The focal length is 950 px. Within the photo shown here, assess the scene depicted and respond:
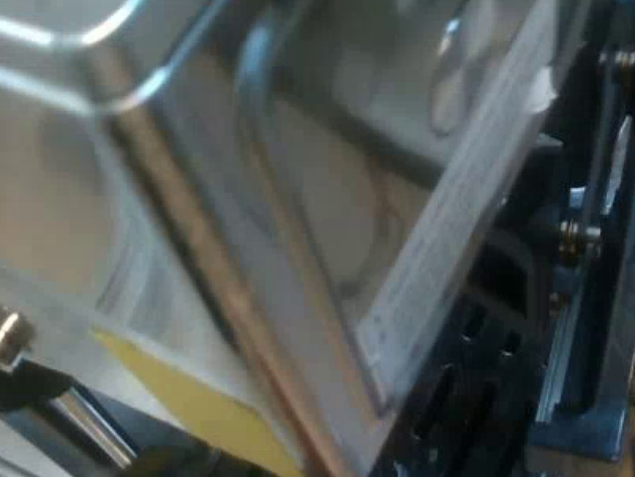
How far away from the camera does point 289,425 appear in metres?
0.125

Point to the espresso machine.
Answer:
(231, 127)

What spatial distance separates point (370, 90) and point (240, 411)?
46 mm

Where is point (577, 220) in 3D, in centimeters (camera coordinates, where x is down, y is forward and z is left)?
(-0.4, 21.4, -5.9)

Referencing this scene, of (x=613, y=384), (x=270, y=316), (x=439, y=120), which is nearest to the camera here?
(x=270, y=316)

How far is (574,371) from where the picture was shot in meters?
0.205

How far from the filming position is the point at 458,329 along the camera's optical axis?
34.9 cm

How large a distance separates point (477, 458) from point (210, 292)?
9.37 inches

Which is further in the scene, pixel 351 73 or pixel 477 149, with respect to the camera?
pixel 477 149

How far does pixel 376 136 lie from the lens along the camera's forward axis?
11.9 cm

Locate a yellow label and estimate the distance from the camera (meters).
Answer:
[191, 397], 0.135 meters

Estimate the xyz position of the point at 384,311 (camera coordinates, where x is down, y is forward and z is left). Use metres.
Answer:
(0.010, 0.135, -0.009)

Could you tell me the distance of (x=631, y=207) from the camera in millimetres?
221

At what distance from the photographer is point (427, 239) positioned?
0.463 ft

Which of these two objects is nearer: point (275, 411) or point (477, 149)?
point (275, 411)

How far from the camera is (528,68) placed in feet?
0.517

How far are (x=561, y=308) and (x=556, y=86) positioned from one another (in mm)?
62

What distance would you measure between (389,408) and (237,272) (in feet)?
0.173

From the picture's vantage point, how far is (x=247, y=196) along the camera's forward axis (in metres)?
0.099
